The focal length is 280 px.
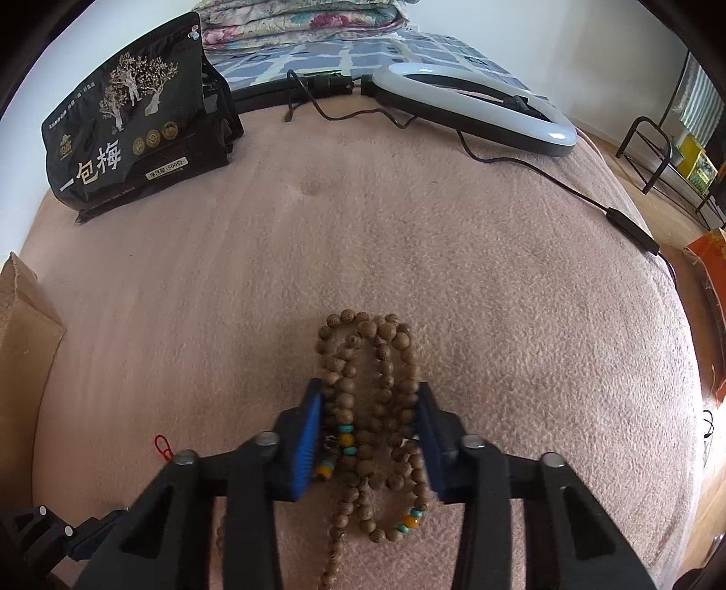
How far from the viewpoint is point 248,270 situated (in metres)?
0.145

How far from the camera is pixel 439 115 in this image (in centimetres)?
19.0

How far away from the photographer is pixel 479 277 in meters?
0.143

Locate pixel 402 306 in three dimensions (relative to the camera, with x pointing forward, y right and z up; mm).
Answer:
(135, 18, 4)

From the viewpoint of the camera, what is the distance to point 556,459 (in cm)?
6.0

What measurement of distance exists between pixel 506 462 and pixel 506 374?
0.214 ft

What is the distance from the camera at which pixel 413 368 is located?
0.114m

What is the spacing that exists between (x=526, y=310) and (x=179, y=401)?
18.8 cm

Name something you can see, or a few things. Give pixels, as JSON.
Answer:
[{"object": "wooden bead necklace", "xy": [372, 363]}, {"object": "ring light", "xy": [477, 109]}]

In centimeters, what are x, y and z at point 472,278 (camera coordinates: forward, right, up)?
(14.2, 5.8, 1.9)

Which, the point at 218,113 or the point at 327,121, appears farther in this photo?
the point at 327,121

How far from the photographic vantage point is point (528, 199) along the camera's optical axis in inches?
6.86

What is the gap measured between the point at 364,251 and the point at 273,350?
71 mm

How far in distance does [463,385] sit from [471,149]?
0.201m

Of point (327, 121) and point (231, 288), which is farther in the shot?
point (327, 121)

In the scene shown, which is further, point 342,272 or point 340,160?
point 340,160

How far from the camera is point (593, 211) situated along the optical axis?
17.6 centimetres

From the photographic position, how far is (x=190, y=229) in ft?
0.529
